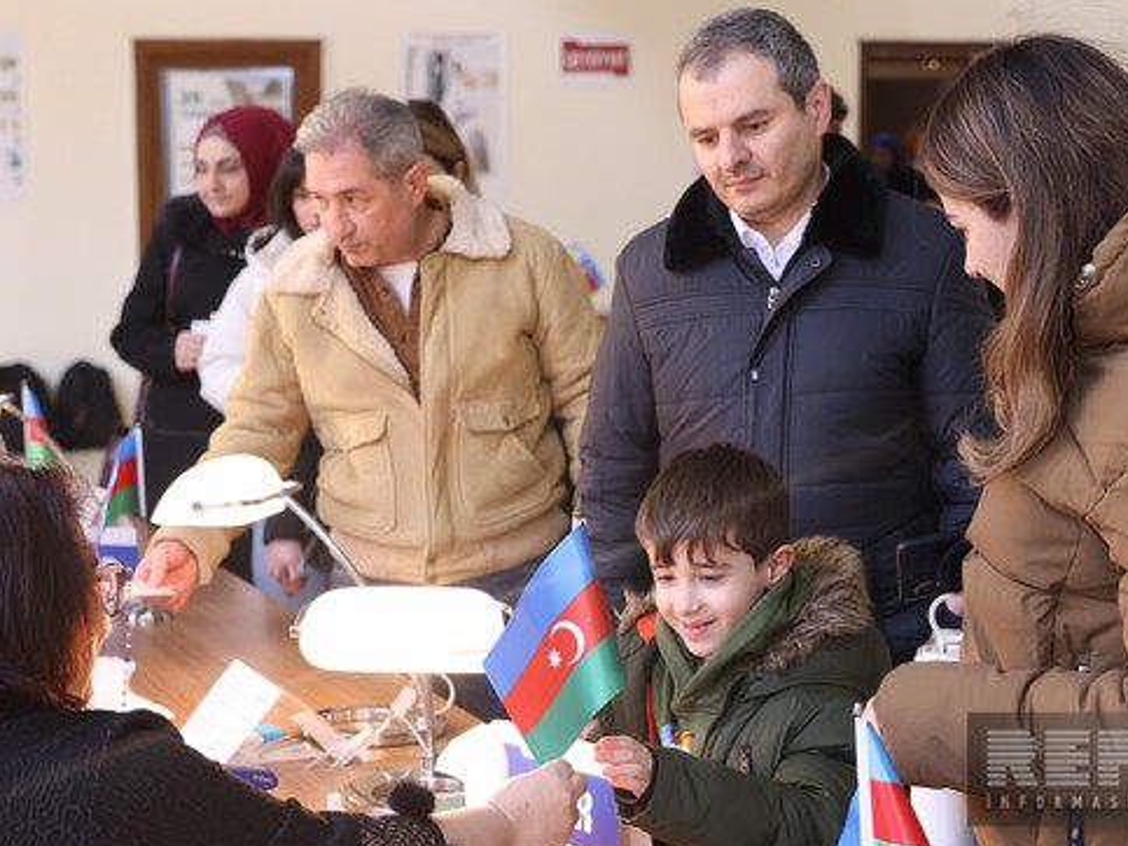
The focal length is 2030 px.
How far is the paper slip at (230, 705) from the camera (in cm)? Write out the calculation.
Endpoints: (260, 673), (199, 752)
Actual size ≈ 13.8 cm
Apparent size = √((260 − 199)² + (752 − 673)²) = 100 px
Distance = focal length × actual size / apparent size = 2030 × 13.8 / 100 = 280.1 cm
